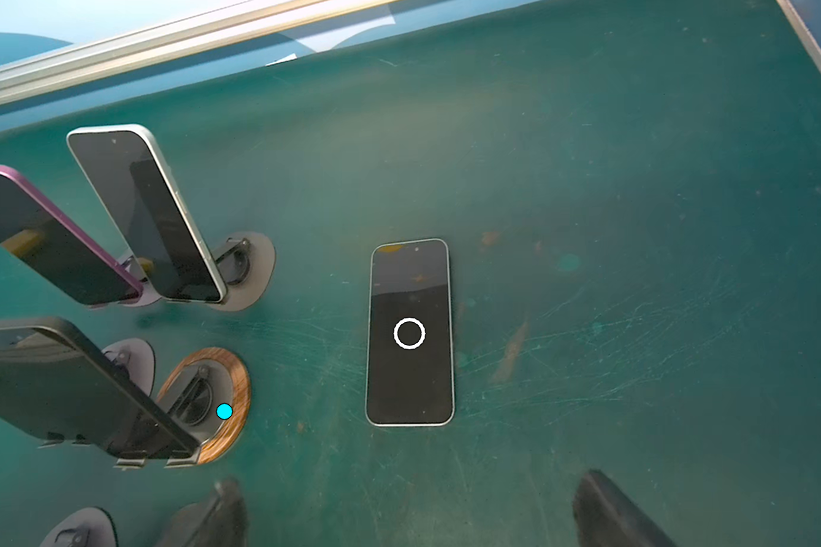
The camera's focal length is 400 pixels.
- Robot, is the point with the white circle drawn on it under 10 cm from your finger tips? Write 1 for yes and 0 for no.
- 0
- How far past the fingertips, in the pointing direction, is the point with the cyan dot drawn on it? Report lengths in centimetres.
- 19.3 cm
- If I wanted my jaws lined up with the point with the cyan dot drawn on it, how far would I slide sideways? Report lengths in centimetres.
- Left 14.9 cm
